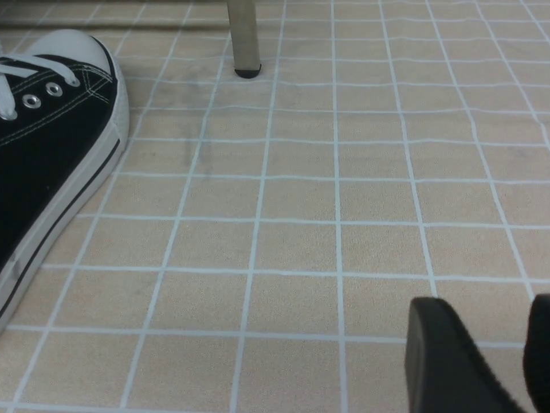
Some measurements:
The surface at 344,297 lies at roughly 28.8 cm from the camera.
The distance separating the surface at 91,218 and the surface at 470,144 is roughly 27.2 cm.
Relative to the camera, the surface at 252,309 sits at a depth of 28.6 cm.
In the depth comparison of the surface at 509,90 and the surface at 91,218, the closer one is the surface at 91,218.
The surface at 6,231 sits 27.5 cm from the camera.
